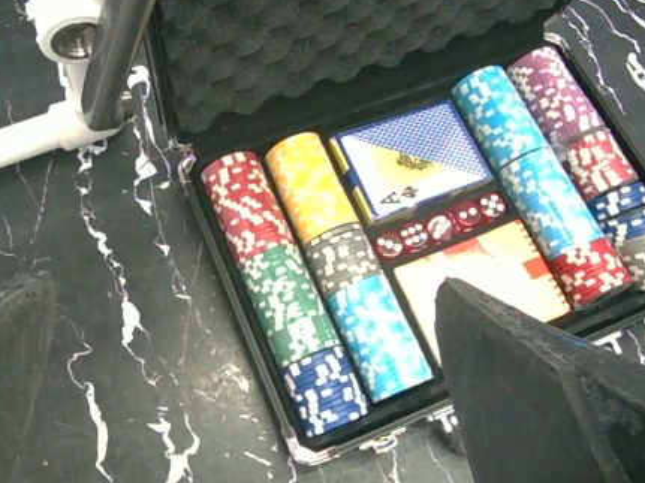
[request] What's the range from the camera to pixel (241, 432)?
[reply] 399 mm
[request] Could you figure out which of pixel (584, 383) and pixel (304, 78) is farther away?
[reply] pixel (304, 78)
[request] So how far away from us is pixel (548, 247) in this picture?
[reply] 428 mm
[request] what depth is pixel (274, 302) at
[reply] 382 mm
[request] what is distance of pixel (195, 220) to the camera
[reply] 438 mm
